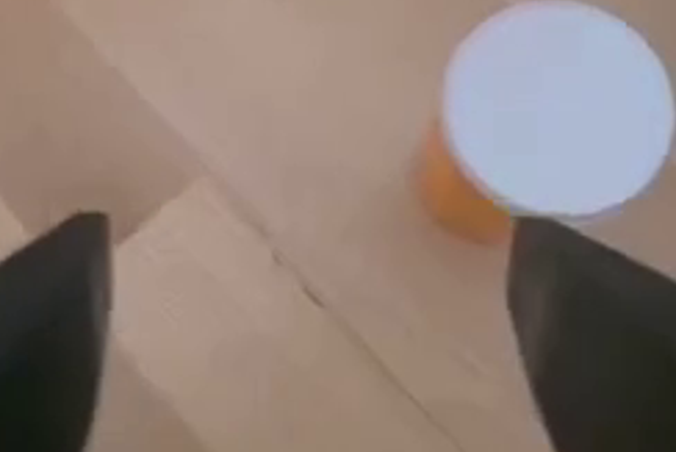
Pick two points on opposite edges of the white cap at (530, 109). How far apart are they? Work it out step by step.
Actual size ~ 4.3 cm
Edge pixels: (444, 109), (674, 109)
Apparent size = 674 - 444 = 230 px
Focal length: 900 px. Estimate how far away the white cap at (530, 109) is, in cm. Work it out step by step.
Depth = focal length * actual size / apparent size = 900 * 4.3 / 230 = 16.8 cm
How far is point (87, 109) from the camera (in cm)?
24.7
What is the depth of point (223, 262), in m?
0.23
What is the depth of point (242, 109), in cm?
24.4
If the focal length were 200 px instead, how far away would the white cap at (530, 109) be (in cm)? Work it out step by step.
Depth = focal length * actual size / apparent size = 200 * 4.3 / 230 = 3.7 cm
